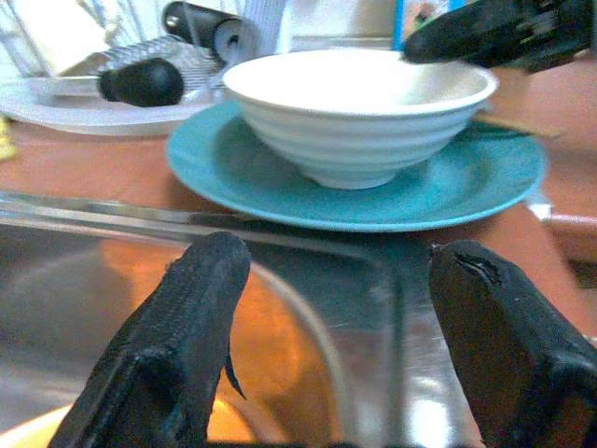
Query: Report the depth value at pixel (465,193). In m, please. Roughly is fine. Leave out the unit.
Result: 0.23
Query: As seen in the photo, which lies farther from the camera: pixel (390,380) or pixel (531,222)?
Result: pixel (531,222)
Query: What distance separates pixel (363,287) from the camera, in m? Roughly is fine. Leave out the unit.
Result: 0.18
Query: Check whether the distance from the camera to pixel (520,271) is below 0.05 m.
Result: no
